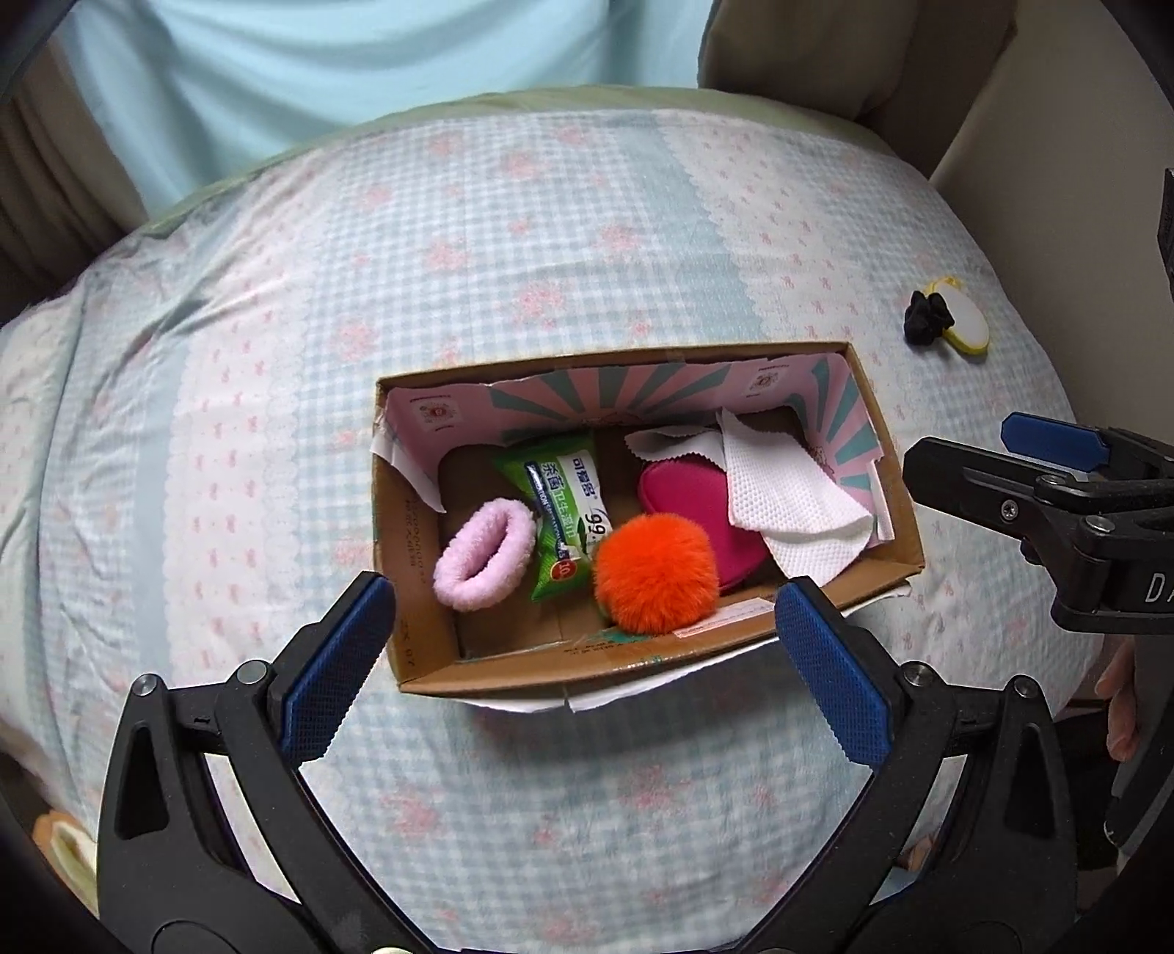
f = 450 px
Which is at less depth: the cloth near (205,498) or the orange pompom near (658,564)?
The orange pompom.
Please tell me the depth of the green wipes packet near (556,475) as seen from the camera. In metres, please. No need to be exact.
0.29 m.
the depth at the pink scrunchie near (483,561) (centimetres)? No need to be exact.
26 cm.
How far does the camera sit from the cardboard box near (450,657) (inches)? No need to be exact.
10 in.
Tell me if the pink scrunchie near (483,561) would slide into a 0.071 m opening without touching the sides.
Yes.
